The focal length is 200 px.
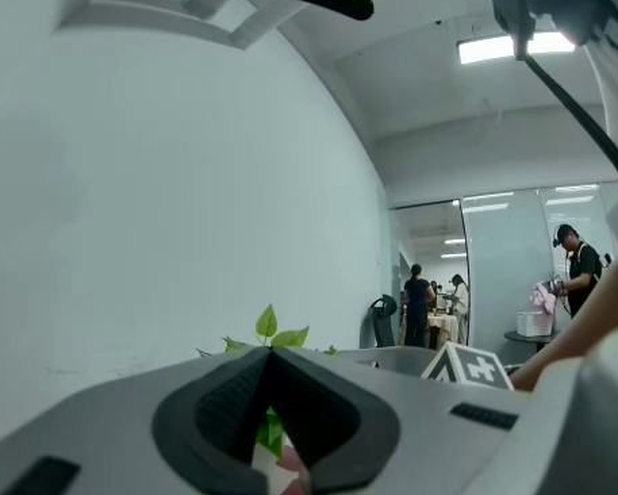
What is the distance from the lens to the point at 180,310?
381mm

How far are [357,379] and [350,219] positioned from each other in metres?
1.214

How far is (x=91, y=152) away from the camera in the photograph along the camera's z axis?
230 millimetres

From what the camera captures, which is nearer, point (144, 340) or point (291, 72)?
point (144, 340)

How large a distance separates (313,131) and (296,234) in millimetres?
580

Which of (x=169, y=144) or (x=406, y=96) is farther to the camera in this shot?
(x=406, y=96)

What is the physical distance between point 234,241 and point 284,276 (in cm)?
23.5

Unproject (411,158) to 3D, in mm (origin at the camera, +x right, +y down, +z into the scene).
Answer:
(1350, -1118, 2481)

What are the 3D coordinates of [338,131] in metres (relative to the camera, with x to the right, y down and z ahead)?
(0.220, -0.763, 1.278)

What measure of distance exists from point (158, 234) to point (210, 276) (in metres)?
0.158

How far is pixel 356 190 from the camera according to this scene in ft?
4.564

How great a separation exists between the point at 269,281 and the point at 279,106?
0.707 m

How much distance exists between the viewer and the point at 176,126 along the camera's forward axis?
1.254ft

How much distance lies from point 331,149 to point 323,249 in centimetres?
61.2

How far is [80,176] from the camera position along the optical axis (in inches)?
8.55

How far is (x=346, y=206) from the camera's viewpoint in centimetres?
120.7

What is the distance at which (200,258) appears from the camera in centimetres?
43.3

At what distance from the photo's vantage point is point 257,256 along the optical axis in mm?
587

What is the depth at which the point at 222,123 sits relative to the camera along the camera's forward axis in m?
0.499

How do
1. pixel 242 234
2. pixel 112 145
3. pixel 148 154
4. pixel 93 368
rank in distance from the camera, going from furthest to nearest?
pixel 242 234
pixel 148 154
pixel 112 145
pixel 93 368

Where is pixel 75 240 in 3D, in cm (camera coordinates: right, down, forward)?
(-40.0, -1.4, 21.3)

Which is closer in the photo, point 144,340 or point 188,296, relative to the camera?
point 144,340

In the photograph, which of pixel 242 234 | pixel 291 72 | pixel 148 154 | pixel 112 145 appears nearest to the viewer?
pixel 112 145
